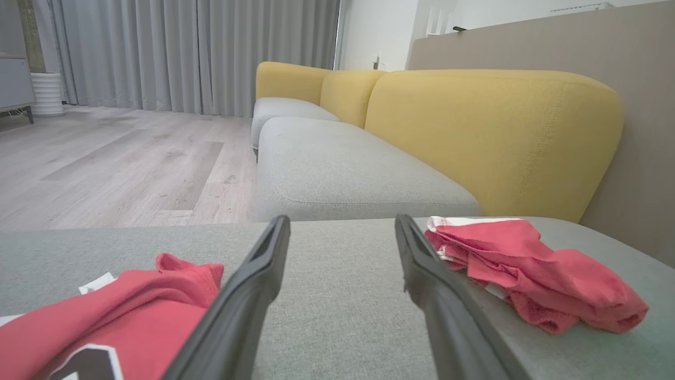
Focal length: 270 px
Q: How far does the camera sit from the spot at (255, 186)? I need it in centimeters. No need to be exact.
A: 141
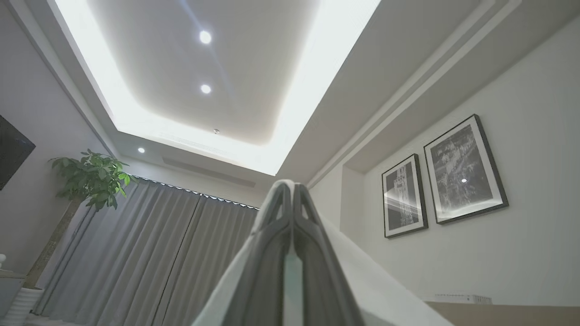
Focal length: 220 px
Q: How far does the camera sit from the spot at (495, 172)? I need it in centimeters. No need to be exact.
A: 114
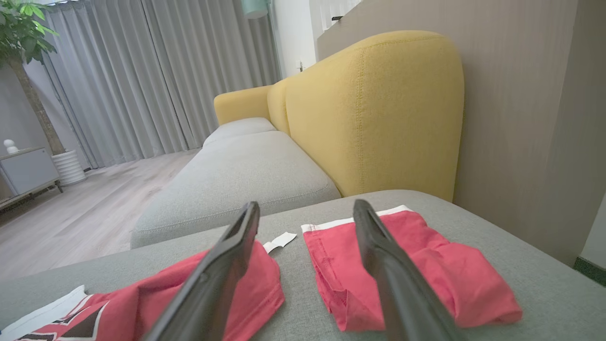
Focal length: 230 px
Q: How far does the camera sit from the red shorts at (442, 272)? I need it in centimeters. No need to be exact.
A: 20
